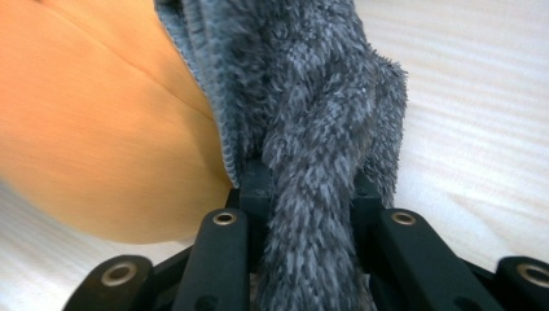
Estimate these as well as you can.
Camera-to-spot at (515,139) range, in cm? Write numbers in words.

sixteen centimetres

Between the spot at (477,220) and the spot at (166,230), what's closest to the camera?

the spot at (166,230)

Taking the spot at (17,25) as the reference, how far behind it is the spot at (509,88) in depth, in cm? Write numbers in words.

ten centimetres

